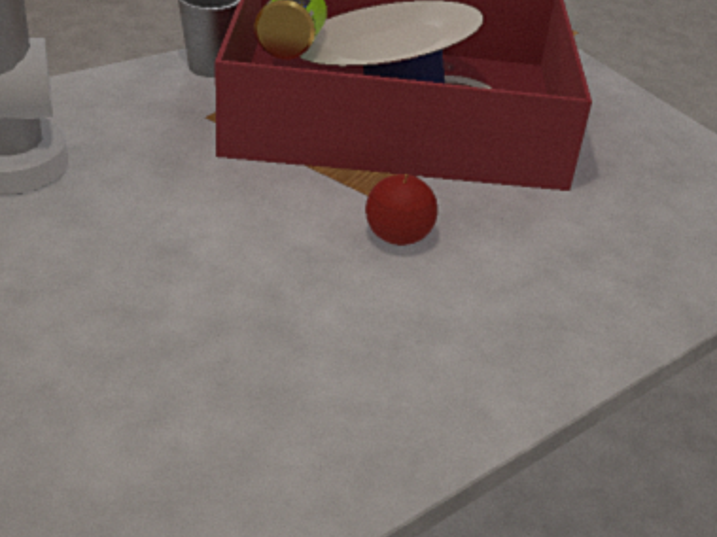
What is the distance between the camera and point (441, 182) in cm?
104.7

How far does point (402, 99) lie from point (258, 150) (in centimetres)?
17.2

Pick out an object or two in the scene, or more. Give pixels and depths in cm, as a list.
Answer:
- can (290, 21): 100.9 cm
- plate (392, 33): 113.4 cm
- cup (205, 23): 112.2 cm

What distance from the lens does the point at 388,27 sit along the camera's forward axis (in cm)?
115.7

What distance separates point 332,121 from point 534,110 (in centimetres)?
21.9

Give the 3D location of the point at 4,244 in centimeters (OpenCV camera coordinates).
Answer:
(-32.9, -2.5, 91.9)

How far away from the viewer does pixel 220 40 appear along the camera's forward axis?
45.07 inches

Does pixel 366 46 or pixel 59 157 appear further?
pixel 366 46

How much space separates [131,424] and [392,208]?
12.10 inches

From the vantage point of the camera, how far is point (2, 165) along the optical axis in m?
0.95

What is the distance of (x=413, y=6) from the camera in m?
1.18

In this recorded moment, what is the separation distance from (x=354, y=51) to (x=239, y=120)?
173mm

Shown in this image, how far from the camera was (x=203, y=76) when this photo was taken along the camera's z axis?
46.47 inches

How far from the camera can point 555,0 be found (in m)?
1.20

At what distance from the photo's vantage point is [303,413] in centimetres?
79.0

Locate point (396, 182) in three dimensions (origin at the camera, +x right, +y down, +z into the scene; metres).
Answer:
(0.037, -0.085, 0.926)
